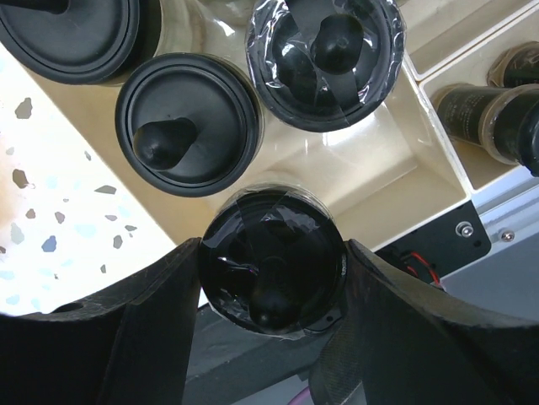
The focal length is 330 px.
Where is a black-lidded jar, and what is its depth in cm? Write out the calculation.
Location: (257, 256)
Opposite edges: (209, 227), (340, 292)
Size in pixels = √((340 - 209)² + (292 - 227)²) = 146 px
True size ≈ 5.7 cm
Distance from the camera = focal length · true size / size in pixels = 330 · 5.7 / 146 = 12.9 cm
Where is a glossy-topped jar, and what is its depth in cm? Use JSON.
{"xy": [72, 41], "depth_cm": 12.7}
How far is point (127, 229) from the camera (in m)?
0.283
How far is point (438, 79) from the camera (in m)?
0.233
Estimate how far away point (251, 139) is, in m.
0.141
